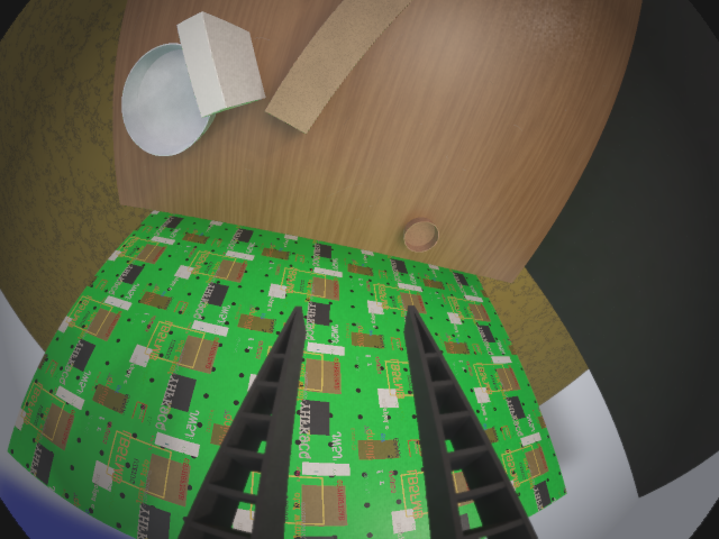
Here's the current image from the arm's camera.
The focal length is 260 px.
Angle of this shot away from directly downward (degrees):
40
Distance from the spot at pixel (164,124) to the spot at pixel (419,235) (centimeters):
38.4
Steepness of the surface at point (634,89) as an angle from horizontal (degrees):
90
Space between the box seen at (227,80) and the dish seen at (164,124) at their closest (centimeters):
2.0
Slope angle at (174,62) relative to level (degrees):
0
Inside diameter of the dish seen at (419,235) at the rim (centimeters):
4.9
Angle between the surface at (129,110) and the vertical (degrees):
8
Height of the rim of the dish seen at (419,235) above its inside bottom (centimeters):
1.2
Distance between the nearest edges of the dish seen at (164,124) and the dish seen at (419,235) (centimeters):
28.3
